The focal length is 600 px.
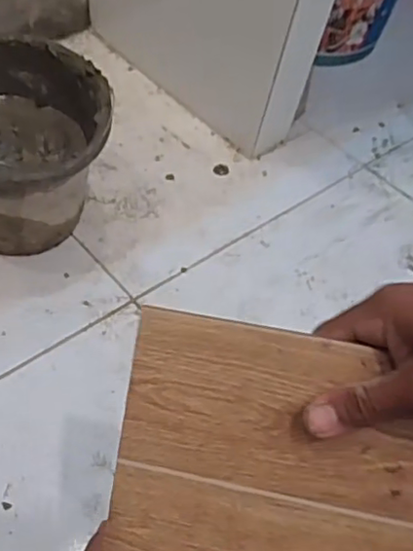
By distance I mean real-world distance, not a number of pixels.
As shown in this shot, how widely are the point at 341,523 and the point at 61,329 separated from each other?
1.715 ft

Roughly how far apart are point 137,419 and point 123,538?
0.277 ft

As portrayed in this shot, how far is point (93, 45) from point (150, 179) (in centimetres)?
39.4

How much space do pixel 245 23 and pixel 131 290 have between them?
1.587 ft

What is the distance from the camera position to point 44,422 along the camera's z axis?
2.271 ft

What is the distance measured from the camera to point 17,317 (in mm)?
786

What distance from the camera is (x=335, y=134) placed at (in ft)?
3.795

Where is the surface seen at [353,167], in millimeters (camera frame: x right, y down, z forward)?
(238, -171, 1111)

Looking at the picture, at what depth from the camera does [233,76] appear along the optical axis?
1088mm

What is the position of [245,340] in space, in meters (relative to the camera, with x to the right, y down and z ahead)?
(0.021, 0.037, 0.339)

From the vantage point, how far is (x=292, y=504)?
351 millimetres

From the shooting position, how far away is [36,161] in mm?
820

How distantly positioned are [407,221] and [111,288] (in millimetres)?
489

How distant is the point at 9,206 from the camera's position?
74.5 cm

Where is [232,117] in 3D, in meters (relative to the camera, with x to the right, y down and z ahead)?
(0.035, -0.262, 1.106)

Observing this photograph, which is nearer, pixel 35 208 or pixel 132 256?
pixel 35 208

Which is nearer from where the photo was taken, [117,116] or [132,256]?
[132,256]

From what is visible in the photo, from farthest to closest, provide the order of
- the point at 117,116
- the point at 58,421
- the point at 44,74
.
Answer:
the point at 117,116, the point at 44,74, the point at 58,421

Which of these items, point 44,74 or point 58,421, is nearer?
point 58,421

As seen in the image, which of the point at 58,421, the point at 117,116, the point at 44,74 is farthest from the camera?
the point at 117,116

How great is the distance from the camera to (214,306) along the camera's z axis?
33.19 inches

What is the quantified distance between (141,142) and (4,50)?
0.890 feet

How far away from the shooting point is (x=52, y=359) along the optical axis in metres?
0.750
